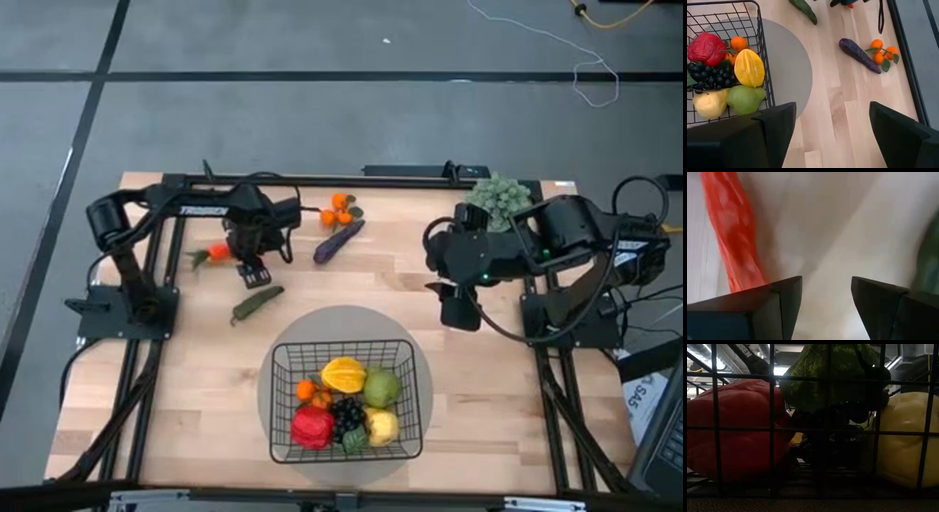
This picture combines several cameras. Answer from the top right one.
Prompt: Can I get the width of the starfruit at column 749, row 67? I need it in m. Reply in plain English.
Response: Probably around 0.075 metres.

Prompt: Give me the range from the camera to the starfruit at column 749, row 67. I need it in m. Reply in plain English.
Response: 0.373 metres or so.

